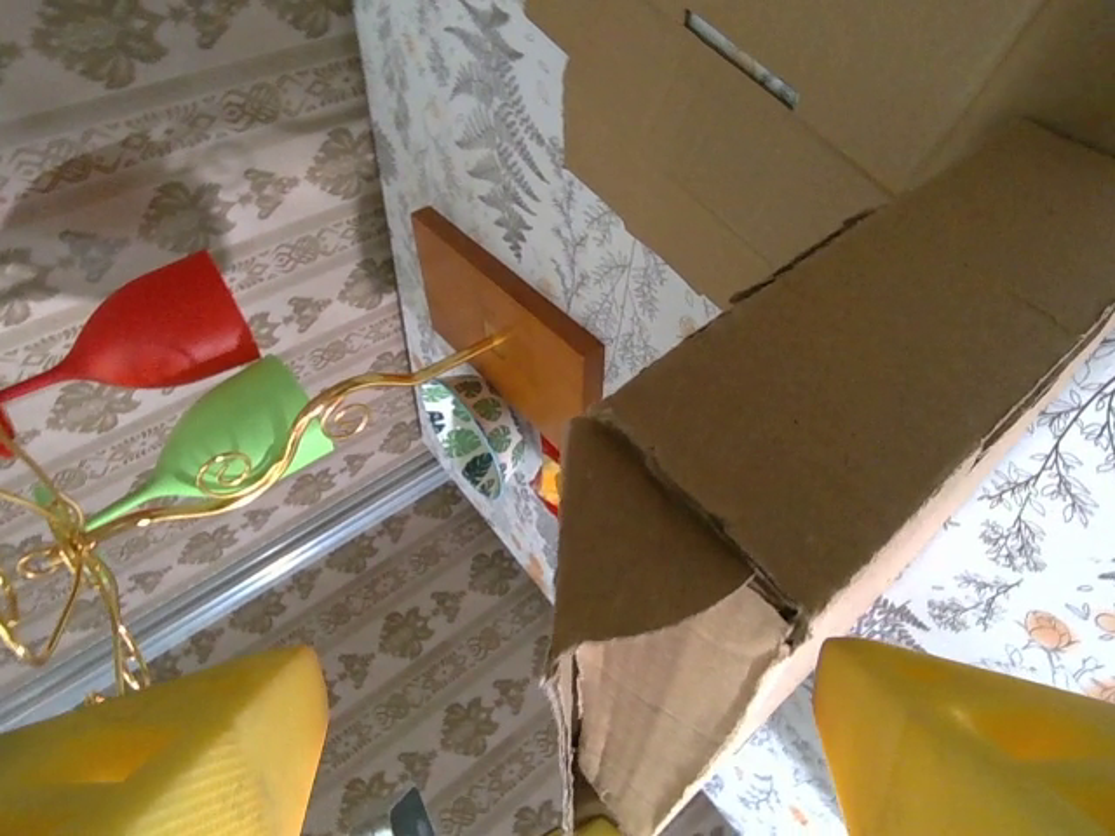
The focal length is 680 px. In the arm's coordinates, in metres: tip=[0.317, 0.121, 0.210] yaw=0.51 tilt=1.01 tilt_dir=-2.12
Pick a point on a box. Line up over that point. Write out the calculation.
Box: at (756, 486)
Where the gripper would land: (745, 545)
Error right in the image ≈ -0.007 m
Error up in the image ≈ 0.000 m
Image right, in the arm's axes = (cos(yaw), sin(yaw)) = (cos(0.51), sin(0.51)) = (0.873, 0.488)
Image up, in the arm's axes = (-sin(yaw), cos(yaw)) = (-0.488, 0.873)
Move = error right × image right + error up × image up = -0.007 × (0.873, 0.488) + 0.000 × (-0.488, 0.873) = (-0.006, -0.003) m
Goal = tip + move = (0.317, 0.121) + (-0.006, -0.003) = (0.311, 0.118) m
Length of the move = √((-0.006)² + (-0.003)²) = 0.007 m
Already lined up (within 0.02 m)? 0.007 < 0.02, so yes
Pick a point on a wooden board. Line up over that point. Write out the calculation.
Wooden board: at (547, 370)
Where the gripper would land: (745, 545)
Error right in the image ≈ -0.248 m
Error up in the image ≈ -0.245 m, after correcting for the viewing angle (in raw pixels, the point is above the landing spot)
Image right, in the arm's axes = (cos(yaw), sin(yaw)) = (cos(0.51), sin(0.51)) = (0.873, 0.488)
Image up, in the arm's axes = (-sin(yaw), cos(yaw)) = (-0.488, 0.873)
Move = error right × image right + error up × image up = -0.248 × (0.873, 0.488) + (-0.245) × (-0.488, 0.873) = (-0.097, -0.335) m
Goal = tip + move = (0.317, 0.121) + (-0.097, -0.335) = (0.220, -0.214) m
Length of the move = √((-0.097)² + (-0.335)²) = 0.349 m
Already lined up (within 0.02 m)? 0.349 ≥ 0.02, so no
